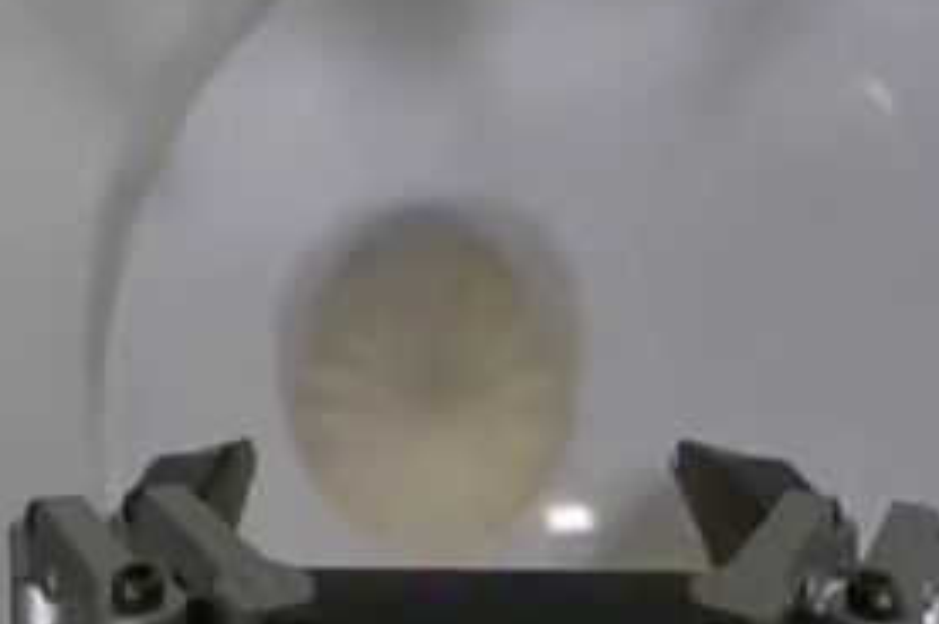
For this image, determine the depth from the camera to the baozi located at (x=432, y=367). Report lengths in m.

It's 0.319 m away.

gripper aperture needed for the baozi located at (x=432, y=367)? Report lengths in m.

roughly 0.085 m

